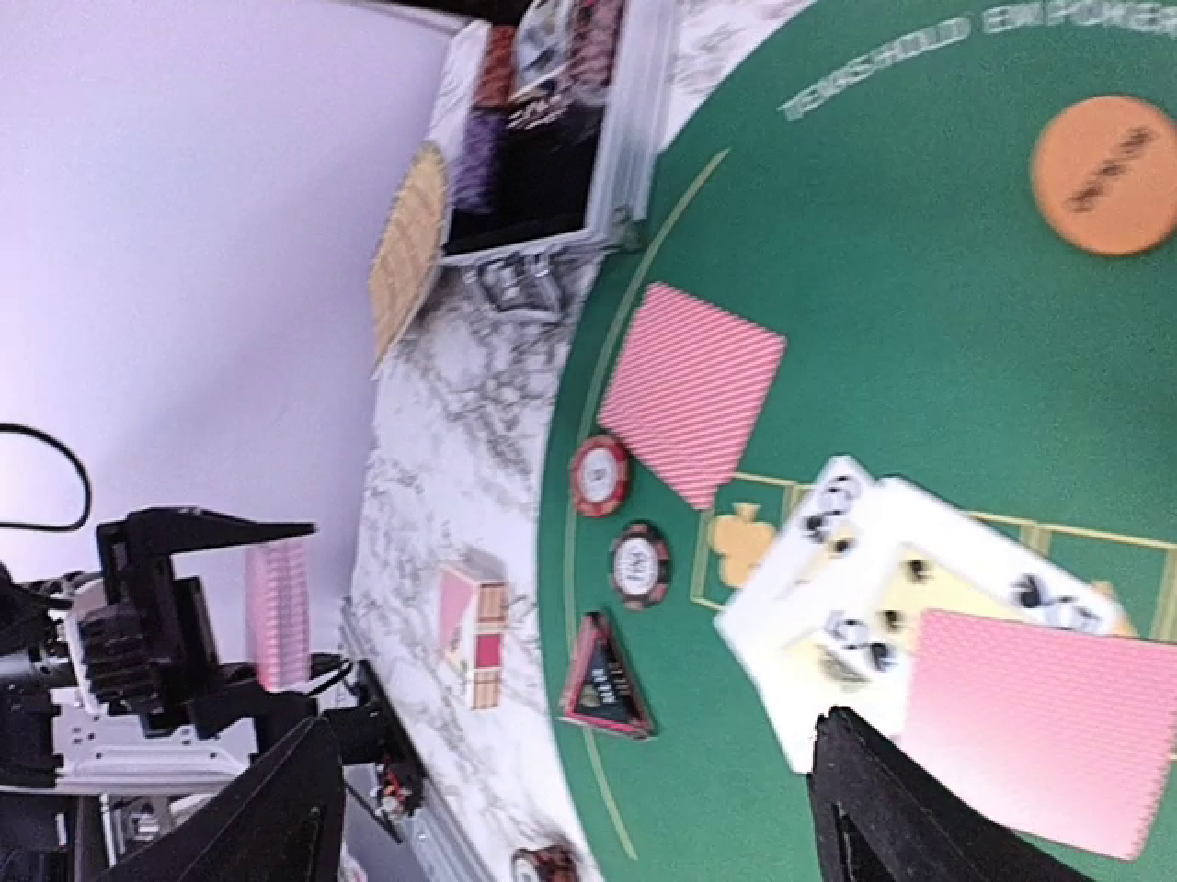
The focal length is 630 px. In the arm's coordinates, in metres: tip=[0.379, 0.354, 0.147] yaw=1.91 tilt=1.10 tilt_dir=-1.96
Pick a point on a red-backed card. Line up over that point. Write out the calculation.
Red-backed card: at (696, 366)
Spot straight below the gripper: (932, 642)
Error right in the image ≈ -0.101 m
Error up in the image ≈ 0.111 m
Image right, in the arm's axes = (cos(yaw), sin(yaw)) = (cos(1.91), sin(1.91)) = (-0.333, 0.943)
Image up, in the arm's axes = (-sin(yaw), cos(yaw)) = (-0.943, -0.333)
Move = error right · image right + error up · image up = -0.101 · (-0.333, 0.943) + 0.111 · (-0.943, -0.333) = (-0.071, -0.132) m
Goal = tip + move = (0.379, 0.354) + (-0.071, -0.132) = (0.308, 0.222) m
Length of the move = √((-0.071)² + (-0.132)²) = 0.150 m
Lined up already (within 0.02 m)? 0.150 ≥ 0.02, so no
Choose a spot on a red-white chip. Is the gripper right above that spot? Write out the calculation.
Red-white chip: at (602, 460)
Spot straight below the gripper: (932, 642)
Error right in the image ≈ -0.163 m
Error up in the image ≈ 0.078 m
Image right, in the arm's axes = (cos(yaw), sin(yaw)) = (cos(1.91), sin(1.91)) = (-0.333, 0.943)
Image up, in the arm's axes = (-sin(yaw), cos(yaw)) = (-0.943, -0.333)
Move = error right · image right + error up · image up = -0.163 · (-0.333, 0.943) + 0.078 · (-0.943, -0.333) = (-0.019, -0.180) m
Goal = tip + move = (0.379, 0.354) + (-0.019, -0.180) = (0.360, 0.174) m
Length of the move = √((-0.019)² + (-0.180)²) = 0.181 m
Lined up (within 0.02 m)? 0.181 ≥ 0.02, so no
